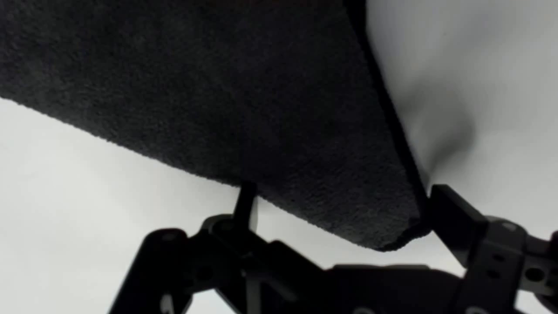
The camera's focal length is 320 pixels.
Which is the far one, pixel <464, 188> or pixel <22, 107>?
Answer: pixel <464, 188>
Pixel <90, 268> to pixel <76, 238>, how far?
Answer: 0.019 metres
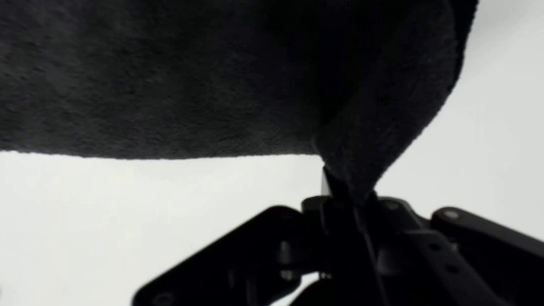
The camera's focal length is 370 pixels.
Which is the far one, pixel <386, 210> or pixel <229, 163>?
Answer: pixel <229, 163>
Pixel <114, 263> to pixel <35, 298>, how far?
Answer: 0.055 metres
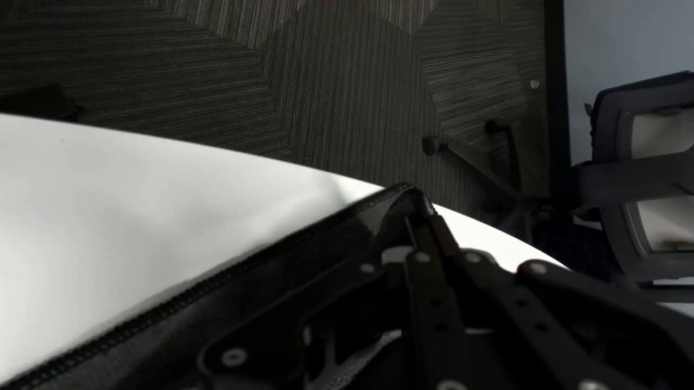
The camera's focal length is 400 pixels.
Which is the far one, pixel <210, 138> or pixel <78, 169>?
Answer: pixel <210, 138>
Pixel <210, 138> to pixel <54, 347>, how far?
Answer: 0.793 metres
